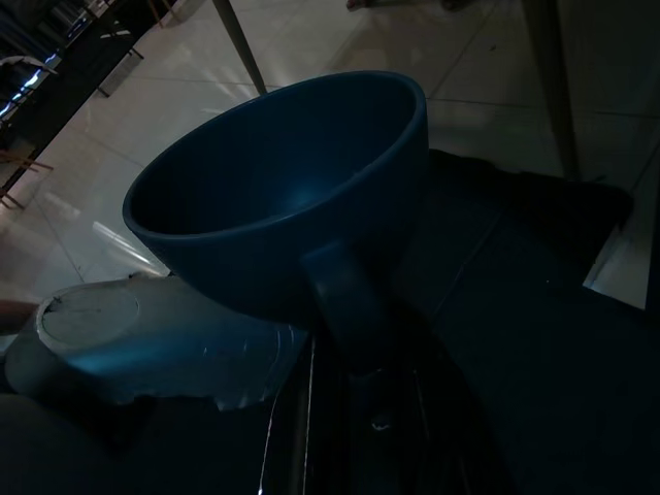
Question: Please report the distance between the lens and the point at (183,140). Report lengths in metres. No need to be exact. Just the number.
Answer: 0.14

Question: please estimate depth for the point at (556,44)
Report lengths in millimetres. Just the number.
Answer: 643

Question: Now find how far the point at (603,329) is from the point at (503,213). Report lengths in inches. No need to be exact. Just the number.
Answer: 11

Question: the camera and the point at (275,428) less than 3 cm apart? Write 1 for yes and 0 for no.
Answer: 0

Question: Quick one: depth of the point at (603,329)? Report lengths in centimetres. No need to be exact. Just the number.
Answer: 61

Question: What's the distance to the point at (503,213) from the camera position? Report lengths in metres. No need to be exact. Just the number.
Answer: 0.80

